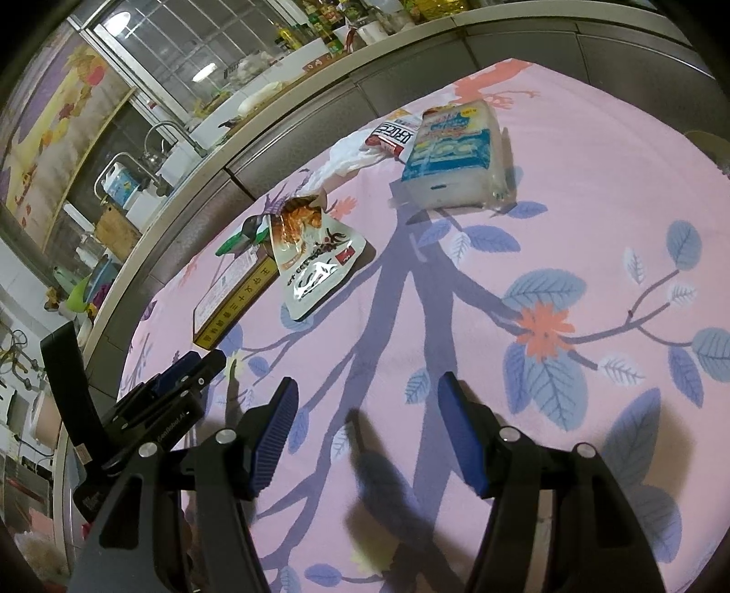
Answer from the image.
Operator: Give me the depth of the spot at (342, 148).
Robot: 28.4 centimetres
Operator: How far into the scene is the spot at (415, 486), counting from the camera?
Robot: 10.7 centimetres
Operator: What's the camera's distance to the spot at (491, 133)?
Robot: 14.5 centimetres
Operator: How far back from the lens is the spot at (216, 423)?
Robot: 20.1 centimetres
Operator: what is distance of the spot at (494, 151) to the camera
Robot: 14.0 centimetres
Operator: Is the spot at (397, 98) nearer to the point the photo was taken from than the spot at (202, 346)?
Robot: no
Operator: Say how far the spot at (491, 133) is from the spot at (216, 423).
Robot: 30.8 centimetres
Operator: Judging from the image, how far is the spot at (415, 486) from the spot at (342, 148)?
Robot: 32.5 centimetres
